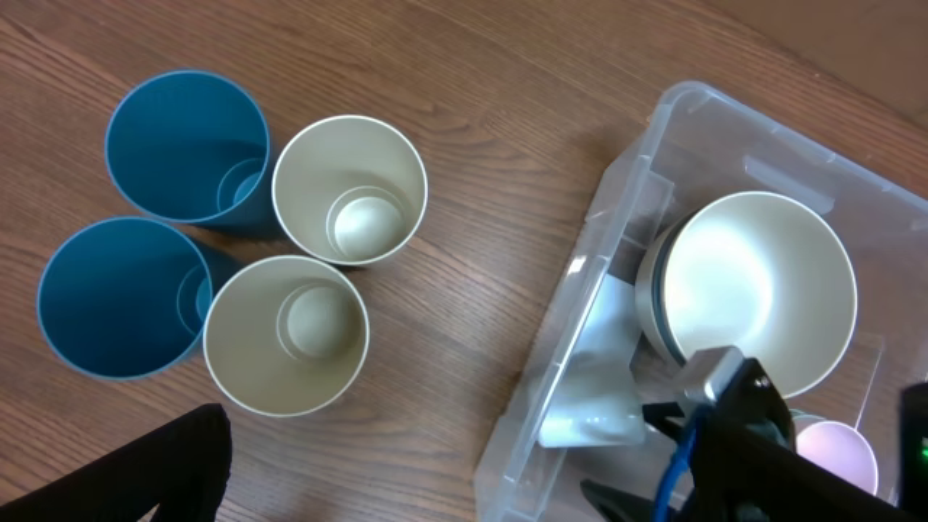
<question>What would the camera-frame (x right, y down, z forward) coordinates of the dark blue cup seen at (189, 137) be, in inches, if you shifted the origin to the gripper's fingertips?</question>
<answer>[-7.7, -4.8, 9.3]</answer>
